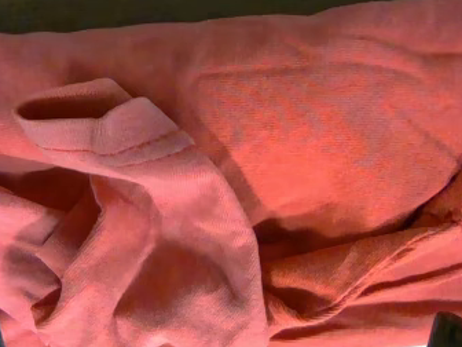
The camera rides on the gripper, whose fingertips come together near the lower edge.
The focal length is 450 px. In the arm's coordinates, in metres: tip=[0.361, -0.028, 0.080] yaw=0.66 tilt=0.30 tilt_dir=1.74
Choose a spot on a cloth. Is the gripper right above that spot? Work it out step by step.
Cloth: pixel (213, 194)
Where the gripper would land: (192, 248)
Gap right in the picture: about 0.006 m
Gap up in the picture: about 0.021 m
Picture right, in the arm's axes = (cos(yaw), sin(yaw)) = (cos(0.66), sin(0.66)) = (0.790, 0.613)
Picture up, in the arm's axes = (-sin(yaw), cos(yaw)) = (-0.613, 0.790)
Move = gap right * picture right + gap up * picture up = 0.006 * (0.790, 0.613) + 0.021 * (-0.613, 0.790) = (-0.008, 0.020) m
Goal = tip + move = (0.361, -0.028) + (-0.008, 0.020) = (0.353, -0.008) m
Distance to move = sqrt((-0.008)^2 + 0.020^2) = 0.022 m
Lined up (within 0.02 m)? 0.022 >= 0.02, so no
